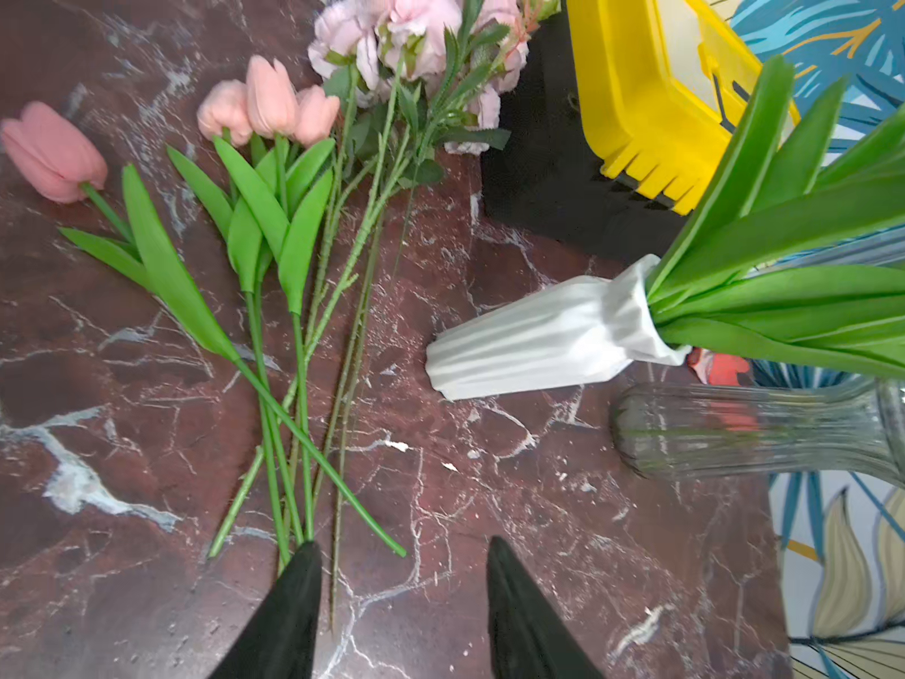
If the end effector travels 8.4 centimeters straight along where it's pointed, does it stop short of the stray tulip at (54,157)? Yes
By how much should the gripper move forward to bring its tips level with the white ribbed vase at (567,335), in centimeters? Around 12.3 centimeters
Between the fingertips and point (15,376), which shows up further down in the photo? The fingertips
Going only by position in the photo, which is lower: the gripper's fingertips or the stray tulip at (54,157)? The gripper's fingertips
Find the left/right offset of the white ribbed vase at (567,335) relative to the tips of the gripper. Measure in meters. Right: 0.090 meters
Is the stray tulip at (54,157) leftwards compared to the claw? Yes
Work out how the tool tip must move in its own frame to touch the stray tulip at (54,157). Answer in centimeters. Left: 18.8 centimeters / up: 7.7 centimeters / forward: 16.2 centimeters
